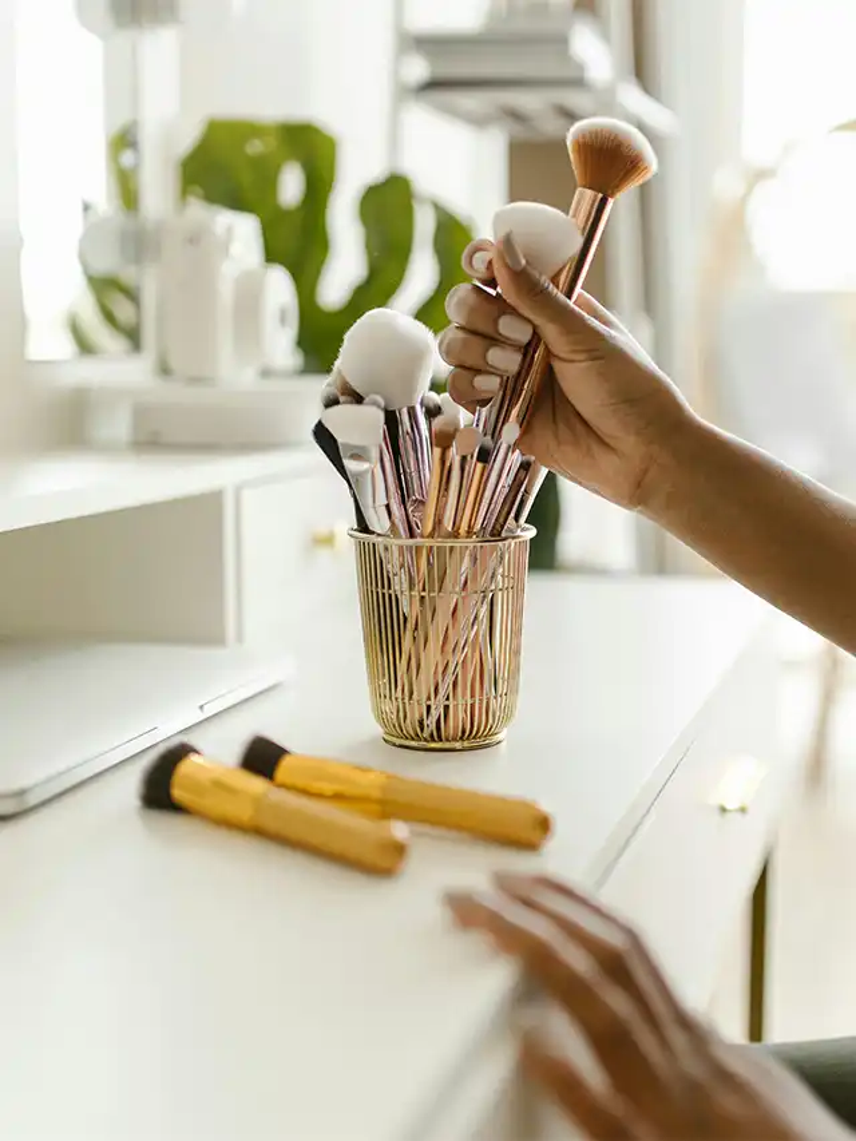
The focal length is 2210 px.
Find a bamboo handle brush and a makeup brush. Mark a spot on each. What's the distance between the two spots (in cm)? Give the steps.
Bamboo handle brush: at (401, 796), depth ~ 95.0 cm
Makeup brush: at (590, 212), depth ~ 104.5 cm
Offset across the image ~ 28.1 cm
Depth offset = 104.5 - 95.0 = 9.5 cm
Distance = sqrt(offset across the image**2 + depth offset**2) = sqrt(28.1**2 + 9.5**2) = 29.7 cm
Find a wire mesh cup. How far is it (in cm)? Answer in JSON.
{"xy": [442, 637], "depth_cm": 106.5}
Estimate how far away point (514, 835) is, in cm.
92.9
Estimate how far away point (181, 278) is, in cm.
153.7
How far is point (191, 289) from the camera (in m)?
1.54
